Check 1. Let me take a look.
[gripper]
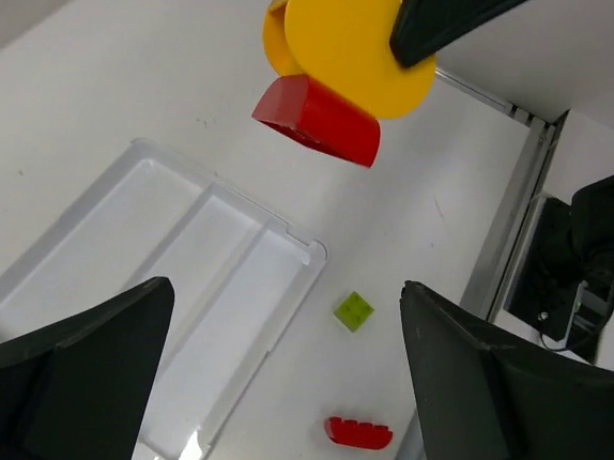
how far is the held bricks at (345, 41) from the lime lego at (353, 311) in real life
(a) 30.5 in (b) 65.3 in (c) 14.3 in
(c) 14.3 in

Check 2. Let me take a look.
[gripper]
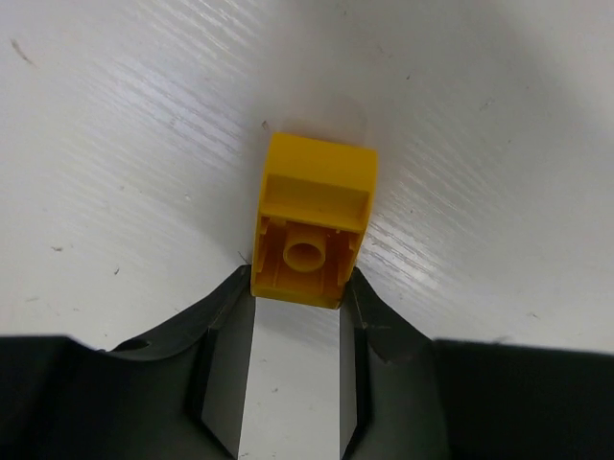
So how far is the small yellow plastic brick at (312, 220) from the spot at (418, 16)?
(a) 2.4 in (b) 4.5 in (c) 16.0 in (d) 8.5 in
(a) 2.4 in

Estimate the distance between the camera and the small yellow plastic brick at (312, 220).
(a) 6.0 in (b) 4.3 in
(b) 4.3 in

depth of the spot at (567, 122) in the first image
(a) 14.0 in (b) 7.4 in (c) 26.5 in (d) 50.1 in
(c) 26.5 in

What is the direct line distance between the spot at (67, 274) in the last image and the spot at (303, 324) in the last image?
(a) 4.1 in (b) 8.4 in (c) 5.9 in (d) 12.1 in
(a) 4.1 in

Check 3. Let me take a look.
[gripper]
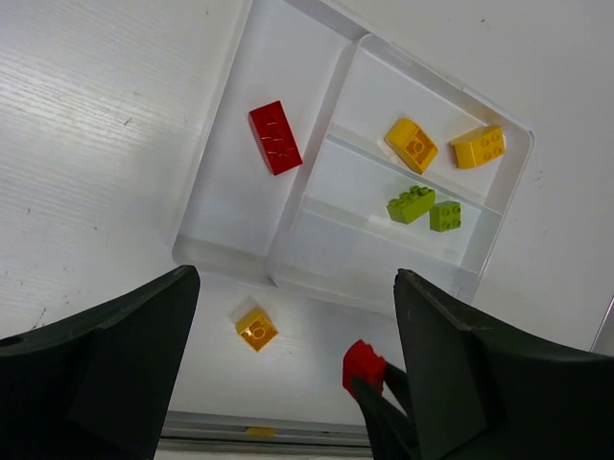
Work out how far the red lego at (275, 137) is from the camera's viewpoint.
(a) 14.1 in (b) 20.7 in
(a) 14.1 in

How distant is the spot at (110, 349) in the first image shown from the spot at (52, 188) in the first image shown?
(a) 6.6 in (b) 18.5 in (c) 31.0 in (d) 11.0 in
(b) 18.5 in

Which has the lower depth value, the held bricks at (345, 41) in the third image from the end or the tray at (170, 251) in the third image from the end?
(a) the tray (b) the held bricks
(b) the held bricks

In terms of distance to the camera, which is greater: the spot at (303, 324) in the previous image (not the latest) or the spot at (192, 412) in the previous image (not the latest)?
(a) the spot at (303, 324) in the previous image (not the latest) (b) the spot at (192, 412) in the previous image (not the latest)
(a) the spot at (303, 324) in the previous image (not the latest)

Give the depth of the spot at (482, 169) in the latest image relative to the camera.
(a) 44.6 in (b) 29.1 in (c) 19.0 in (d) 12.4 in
(c) 19.0 in

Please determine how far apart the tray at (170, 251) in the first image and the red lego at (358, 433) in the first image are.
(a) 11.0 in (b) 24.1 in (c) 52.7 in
(a) 11.0 in

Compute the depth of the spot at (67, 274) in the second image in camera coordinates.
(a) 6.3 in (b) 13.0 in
(a) 6.3 in

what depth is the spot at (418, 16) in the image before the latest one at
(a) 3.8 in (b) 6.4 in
(a) 3.8 in

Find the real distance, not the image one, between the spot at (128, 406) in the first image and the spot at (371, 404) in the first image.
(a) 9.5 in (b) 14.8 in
(b) 14.8 in

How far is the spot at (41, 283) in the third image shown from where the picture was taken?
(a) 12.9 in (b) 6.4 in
(a) 12.9 in

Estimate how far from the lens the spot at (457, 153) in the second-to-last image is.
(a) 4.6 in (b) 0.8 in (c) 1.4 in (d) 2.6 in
(a) 4.6 in

